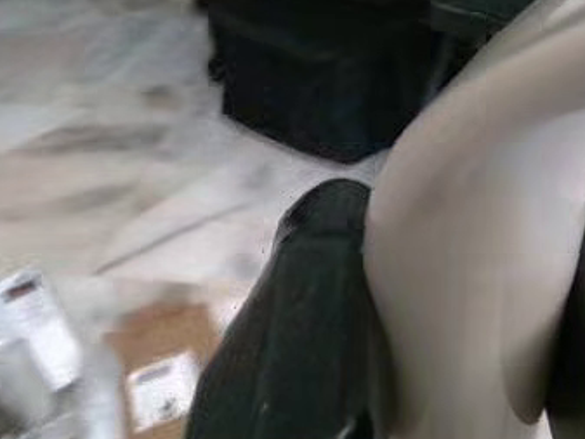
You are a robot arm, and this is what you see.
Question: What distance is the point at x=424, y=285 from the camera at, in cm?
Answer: Maybe 6.5 cm.

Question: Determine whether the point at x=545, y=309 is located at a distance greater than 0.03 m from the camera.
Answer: Yes.

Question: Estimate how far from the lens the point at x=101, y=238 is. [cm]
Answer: 117.4 cm.

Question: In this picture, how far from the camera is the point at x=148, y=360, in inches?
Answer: Estimated at 38.0 in.

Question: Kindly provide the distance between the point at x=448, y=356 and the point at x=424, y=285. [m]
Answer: Roughly 0.009 m.

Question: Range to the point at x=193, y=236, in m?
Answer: Somewhere near 1.162 m.

